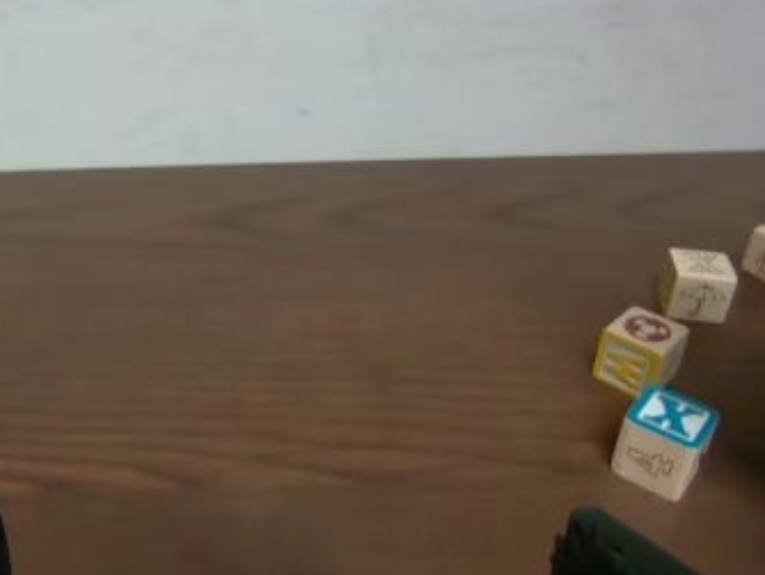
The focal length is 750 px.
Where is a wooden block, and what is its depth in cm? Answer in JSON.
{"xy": [640, 347], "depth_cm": 34.5}
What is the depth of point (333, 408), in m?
0.36
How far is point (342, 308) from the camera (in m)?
0.43
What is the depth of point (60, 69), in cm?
56.9
